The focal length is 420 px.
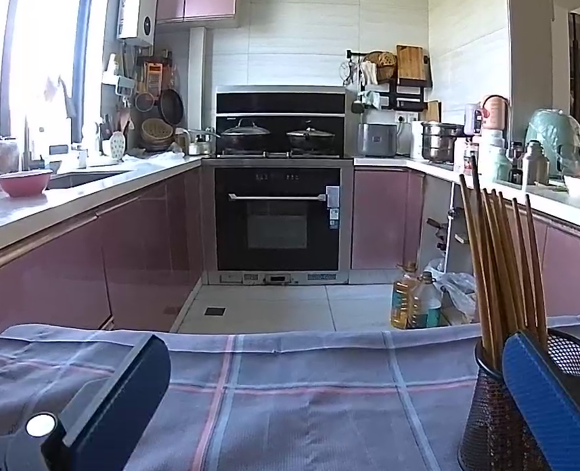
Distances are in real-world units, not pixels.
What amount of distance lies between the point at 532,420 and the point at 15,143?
62.97 inches

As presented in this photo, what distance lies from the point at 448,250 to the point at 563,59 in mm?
2367

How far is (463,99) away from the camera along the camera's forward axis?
86.77 inches

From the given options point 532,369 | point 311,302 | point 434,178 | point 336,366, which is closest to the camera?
point 532,369

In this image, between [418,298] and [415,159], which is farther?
[415,159]

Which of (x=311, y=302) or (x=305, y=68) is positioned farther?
(x=305, y=68)

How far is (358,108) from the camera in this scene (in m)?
2.797

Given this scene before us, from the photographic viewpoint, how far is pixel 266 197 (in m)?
2.428

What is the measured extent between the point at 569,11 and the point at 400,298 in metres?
2.938

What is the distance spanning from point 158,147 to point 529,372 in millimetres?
2813

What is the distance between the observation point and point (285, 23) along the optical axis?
2.710 meters

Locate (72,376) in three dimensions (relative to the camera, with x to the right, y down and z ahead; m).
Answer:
(-0.212, 0.136, 0.346)

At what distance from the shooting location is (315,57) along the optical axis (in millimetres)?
2764

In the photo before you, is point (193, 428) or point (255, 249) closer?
point (193, 428)

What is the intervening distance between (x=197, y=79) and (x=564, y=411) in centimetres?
299.1

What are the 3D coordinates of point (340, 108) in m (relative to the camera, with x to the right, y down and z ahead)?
(0.331, -0.861, 2.727)

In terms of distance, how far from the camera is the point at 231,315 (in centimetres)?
217.1

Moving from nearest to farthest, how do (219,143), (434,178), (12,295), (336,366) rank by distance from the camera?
1. (336,366)
2. (12,295)
3. (434,178)
4. (219,143)

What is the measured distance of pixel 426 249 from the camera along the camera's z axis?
2.141 metres

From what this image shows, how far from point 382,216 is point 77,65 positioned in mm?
2025

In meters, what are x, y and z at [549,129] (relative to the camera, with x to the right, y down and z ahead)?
(1.089, -0.445, 1.474)

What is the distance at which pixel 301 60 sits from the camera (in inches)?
109.10

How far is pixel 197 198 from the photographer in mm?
2409
